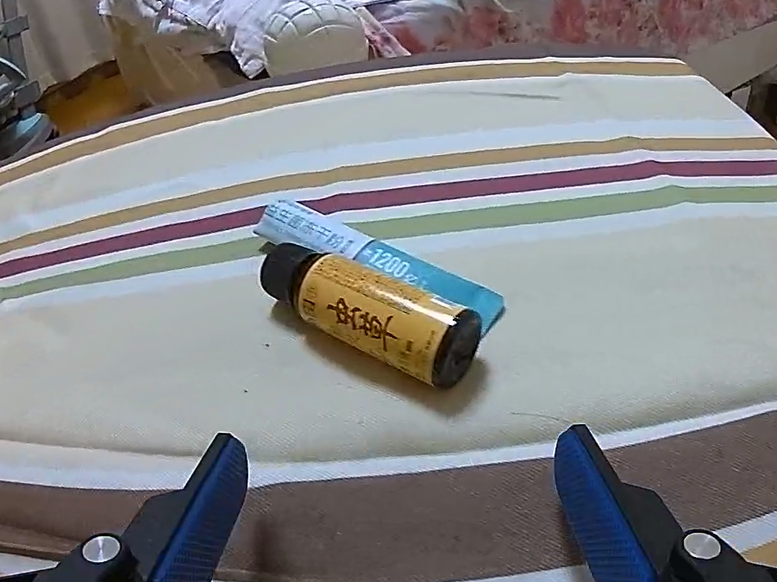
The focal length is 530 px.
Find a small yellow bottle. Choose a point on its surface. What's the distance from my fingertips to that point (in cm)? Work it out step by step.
Where the fingertips would meet: at (398, 444), depth ≈ 13.1 cm
Small yellow bottle: at (399, 324), depth ≈ 13.9 cm
Ahead = object depth − fingertip depth = 13.9 − 13.1 = 0.8 cm
Right of the fingertips ≈ 0.0 cm
Down from the fingertips ≈ -3.0 cm
Total distance = √(ahead² + right² + down²) = √(0.8² + 0.0² + (-3.0)²) = 3.1 cm
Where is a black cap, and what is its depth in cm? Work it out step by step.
Position in the image: (279, 274)
Opposite edges: (270, 295), (298, 246)
Span in pixels = √((298 − 270)² + (295 − 246)²) = 56 px
Real span ≈ 1.8 cm
Distance from the camera = focal length × real span / span in pixels = 530 × 1.8 / 56 = 17.0 cm
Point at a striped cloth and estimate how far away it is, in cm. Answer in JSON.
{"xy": [26, 355], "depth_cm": 17.2}
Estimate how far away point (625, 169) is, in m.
0.207
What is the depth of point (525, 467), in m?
0.129
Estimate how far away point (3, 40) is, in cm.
143.2
